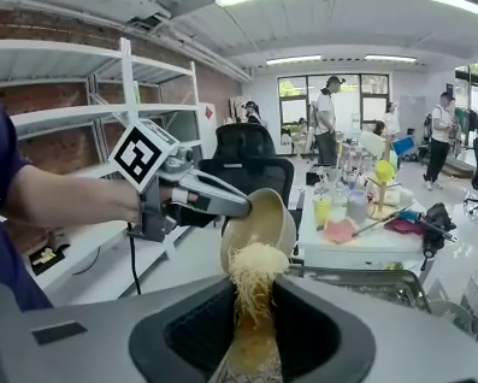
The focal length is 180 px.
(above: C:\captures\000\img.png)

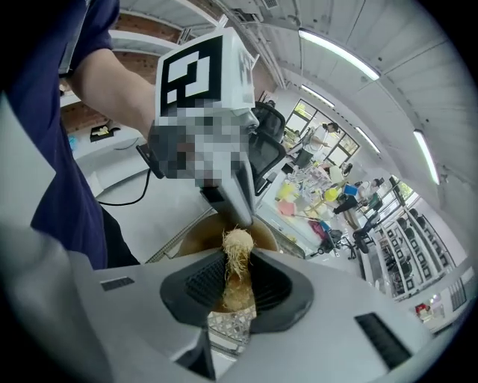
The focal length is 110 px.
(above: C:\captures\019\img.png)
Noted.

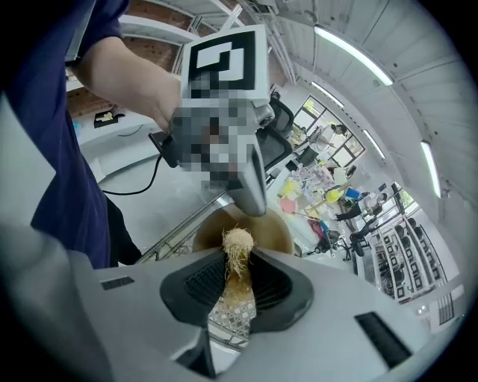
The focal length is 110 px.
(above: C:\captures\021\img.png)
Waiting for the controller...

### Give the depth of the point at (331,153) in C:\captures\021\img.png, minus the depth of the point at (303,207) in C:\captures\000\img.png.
2857 mm

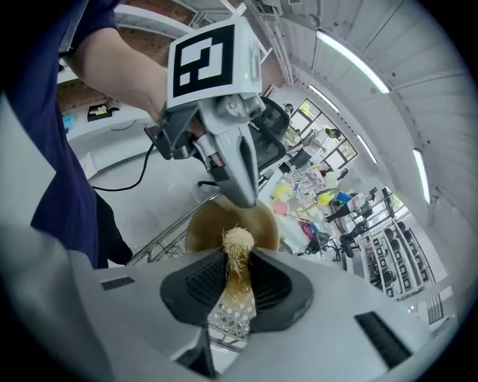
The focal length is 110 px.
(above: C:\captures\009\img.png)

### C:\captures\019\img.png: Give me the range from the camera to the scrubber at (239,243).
79 mm

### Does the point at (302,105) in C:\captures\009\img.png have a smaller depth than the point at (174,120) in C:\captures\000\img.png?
no

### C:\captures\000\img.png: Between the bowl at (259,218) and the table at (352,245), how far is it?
457 mm

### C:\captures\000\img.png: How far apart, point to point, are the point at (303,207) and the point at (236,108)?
3840 mm

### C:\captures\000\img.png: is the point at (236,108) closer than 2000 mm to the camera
no

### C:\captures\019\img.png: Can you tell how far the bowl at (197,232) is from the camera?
138 mm

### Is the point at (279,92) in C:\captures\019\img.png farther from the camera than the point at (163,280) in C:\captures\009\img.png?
yes

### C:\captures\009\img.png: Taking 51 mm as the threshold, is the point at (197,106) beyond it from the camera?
yes

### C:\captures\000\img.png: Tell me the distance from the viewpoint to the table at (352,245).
522 mm

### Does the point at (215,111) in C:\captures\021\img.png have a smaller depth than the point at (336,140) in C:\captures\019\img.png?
yes

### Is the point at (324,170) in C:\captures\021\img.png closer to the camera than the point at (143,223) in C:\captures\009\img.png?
no

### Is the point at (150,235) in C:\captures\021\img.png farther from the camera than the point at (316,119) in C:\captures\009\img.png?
no

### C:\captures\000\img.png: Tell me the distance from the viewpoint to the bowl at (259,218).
252 mm

